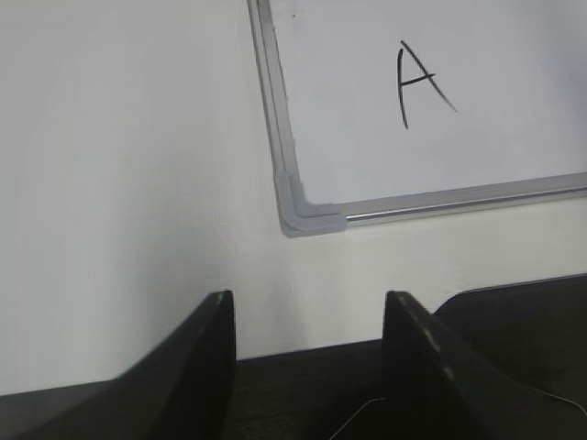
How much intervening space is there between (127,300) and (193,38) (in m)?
0.23

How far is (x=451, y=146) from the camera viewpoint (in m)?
0.36

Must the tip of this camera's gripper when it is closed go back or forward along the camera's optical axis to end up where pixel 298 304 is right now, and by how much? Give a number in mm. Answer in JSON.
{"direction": "forward", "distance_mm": 201}

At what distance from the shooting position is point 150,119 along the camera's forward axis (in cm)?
37.2

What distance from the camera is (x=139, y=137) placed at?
36.5cm

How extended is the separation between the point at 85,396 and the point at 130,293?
0.07 metres

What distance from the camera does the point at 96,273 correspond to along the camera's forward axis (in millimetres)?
325

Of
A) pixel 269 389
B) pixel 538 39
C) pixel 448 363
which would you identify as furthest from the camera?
pixel 538 39

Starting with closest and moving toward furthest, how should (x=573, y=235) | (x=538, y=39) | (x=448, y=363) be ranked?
1. (x=448, y=363)
2. (x=573, y=235)
3. (x=538, y=39)

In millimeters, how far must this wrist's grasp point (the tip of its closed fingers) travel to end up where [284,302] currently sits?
204

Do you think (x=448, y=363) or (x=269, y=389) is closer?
(x=448, y=363)

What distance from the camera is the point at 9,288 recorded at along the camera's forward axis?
0.32m

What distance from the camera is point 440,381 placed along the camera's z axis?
78 millimetres

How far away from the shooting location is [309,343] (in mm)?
312

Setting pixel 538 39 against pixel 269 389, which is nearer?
pixel 269 389

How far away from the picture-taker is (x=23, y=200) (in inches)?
13.48

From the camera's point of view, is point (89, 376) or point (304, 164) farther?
point (304, 164)

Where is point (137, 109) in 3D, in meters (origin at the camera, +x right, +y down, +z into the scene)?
(-0.129, -0.079, 0.375)

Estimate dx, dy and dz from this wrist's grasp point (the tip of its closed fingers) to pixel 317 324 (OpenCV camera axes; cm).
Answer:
(1.4, 4.9, 19.6)

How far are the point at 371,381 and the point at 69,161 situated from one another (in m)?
0.28

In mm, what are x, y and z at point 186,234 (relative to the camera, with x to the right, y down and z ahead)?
(-80, 22, 337)

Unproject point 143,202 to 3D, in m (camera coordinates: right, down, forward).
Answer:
(-0.114, -0.002, 0.345)

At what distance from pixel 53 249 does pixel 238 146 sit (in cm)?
15.6

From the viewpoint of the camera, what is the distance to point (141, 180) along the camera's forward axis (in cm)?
35.2

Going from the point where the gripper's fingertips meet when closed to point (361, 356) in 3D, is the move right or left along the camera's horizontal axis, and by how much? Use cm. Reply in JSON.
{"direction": "right", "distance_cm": 4.4}

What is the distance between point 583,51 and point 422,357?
1.396 ft

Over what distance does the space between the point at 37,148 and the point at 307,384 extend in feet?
0.90
